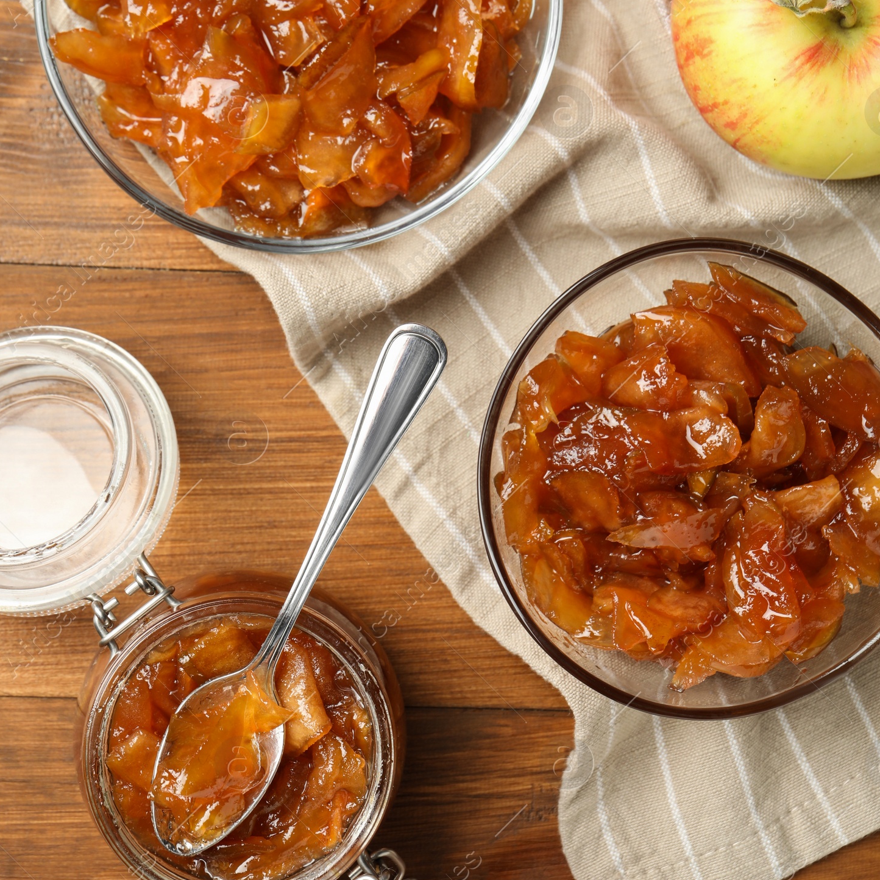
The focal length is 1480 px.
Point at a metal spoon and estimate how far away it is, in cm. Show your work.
Position in the image: (234, 690)
Opposite edges: (172, 853), (427, 331)
Span in pixels = sqrt((427 - 172)^2 + (853 - 331)^2) = 581 px
True span ≈ 13.8 cm
Distance from the camera = focal length * true span / span in pixels = 1480 * 13.8 / 581 = 35.2 cm
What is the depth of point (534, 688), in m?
0.384
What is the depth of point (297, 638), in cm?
35.7
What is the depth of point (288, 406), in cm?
38.4
